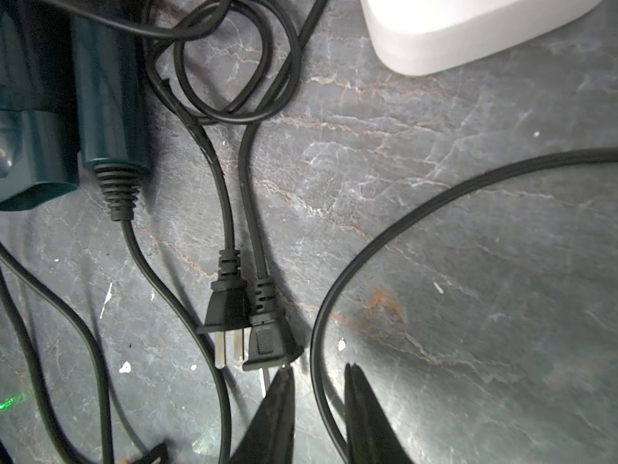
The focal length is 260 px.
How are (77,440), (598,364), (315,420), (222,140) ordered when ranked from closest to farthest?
(598,364) < (315,420) < (222,140) < (77,440)

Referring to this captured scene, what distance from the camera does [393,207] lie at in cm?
12.2

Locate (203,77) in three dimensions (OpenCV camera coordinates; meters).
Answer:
(-0.064, -0.088, 0.160)

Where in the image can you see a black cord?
[444,199]

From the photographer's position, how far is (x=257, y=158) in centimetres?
14.7

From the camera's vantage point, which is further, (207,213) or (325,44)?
(207,213)

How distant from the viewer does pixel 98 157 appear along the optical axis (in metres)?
0.146

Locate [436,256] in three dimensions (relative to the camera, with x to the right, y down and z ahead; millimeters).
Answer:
(58, 10, 115)

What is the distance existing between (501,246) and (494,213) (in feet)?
0.044

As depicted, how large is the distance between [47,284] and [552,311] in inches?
12.36

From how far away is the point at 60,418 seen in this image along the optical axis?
0.197 metres

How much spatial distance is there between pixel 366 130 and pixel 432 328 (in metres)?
0.092

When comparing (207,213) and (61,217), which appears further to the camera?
(61,217)

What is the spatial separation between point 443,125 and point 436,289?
70 mm

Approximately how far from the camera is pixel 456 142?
11.3 centimetres

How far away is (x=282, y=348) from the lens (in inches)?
4.86

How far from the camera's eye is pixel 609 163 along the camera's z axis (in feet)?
0.311

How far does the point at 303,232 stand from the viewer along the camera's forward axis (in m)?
0.137
